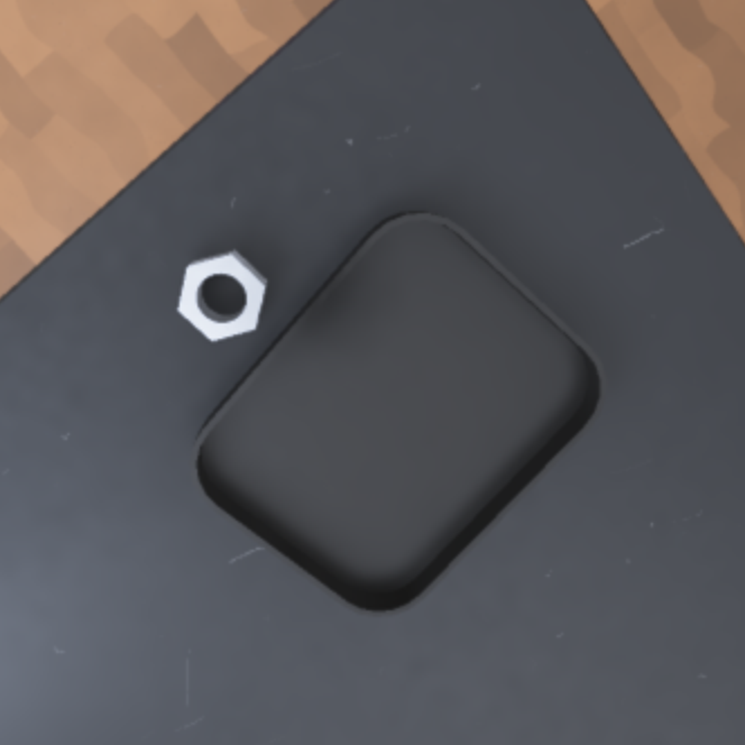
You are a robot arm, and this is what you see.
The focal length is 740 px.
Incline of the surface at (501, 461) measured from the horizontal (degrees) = 0 deg
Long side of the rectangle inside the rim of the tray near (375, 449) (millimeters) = 157 millimeters
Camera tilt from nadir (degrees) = 16 deg
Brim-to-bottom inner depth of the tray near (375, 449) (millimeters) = 15 millimeters
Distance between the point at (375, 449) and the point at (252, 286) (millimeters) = 96 millimeters
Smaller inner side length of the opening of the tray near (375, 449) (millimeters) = 125 millimeters
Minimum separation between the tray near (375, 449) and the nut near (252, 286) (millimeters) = 11 millimeters
